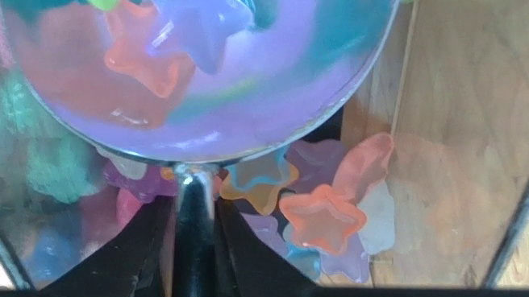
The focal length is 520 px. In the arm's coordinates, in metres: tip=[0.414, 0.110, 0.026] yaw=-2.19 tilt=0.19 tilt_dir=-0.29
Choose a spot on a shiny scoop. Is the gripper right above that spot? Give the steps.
Shiny scoop: at (205, 88)
Where the gripper would land: (191, 206)
Error right in the image ≈ 0.005 m
Error up in the image ≈ 0.048 m
Image right, in the arm's axes = (cos(yaw), sin(yaw)) = (cos(-2.19), sin(-2.19)) = (-0.580, -0.814)
Image up, in the arm's axes = (-sin(yaw), cos(yaw)) = (0.814, -0.580)
Move = error right × image right + error up × image up = 0.005 × (-0.580, -0.814) + 0.048 × (0.814, -0.580) = (0.036, -0.032) m
New position = tip + move = (0.414, 0.110) + (0.036, -0.032) = (0.450, 0.078) m
Distance to move = √(0.036² + (-0.032)²) = 0.048 m
Lined up (within 0.02 m)? 0.048 ≥ 0.02, so no
